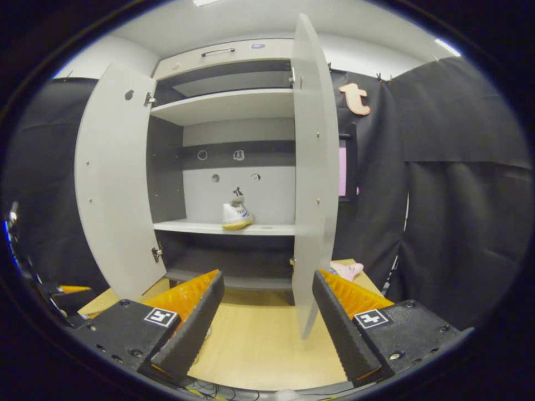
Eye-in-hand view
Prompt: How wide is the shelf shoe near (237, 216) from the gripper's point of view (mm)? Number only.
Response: 80

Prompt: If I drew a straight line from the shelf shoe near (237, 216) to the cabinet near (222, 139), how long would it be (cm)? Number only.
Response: 39.6

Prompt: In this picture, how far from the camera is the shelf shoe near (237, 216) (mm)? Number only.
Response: 453

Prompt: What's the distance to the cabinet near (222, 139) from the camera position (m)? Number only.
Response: 0.650

